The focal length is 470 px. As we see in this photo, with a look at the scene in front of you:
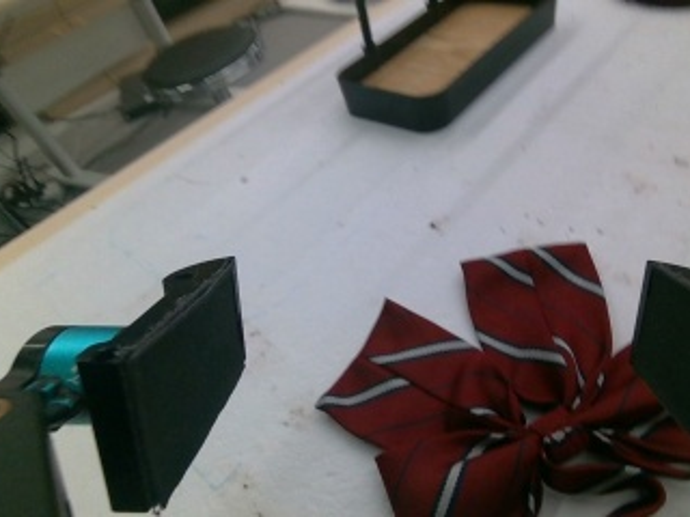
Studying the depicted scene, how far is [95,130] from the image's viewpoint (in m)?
2.107

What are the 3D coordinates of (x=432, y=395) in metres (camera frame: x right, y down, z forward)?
(0.037, 0.057, 0.194)

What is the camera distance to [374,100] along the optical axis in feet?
1.127

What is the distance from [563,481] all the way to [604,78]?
0.968 feet

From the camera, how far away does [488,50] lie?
0.331 m

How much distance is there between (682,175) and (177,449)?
284 millimetres

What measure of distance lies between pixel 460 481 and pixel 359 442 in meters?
0.050

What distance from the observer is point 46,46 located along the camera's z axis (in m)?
1.581

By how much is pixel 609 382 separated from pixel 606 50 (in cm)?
29.8

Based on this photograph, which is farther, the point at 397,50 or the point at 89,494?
the point at 397,50

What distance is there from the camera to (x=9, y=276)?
34.4 cm

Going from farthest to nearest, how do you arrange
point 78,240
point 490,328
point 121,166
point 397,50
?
1. point 121,166
2. point 397,50
3. point 78,240
4. point 490,328

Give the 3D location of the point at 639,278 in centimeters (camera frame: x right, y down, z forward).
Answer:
(13.9, 1.0, 20.8)

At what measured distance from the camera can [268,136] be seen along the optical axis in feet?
1.268

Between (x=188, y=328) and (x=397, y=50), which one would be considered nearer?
(x=188, y=328)

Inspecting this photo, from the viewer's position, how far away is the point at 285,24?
249.6cm

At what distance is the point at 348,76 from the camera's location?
0.372 metres

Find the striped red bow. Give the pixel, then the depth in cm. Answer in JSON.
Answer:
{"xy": [514, 388], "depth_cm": 18.3}
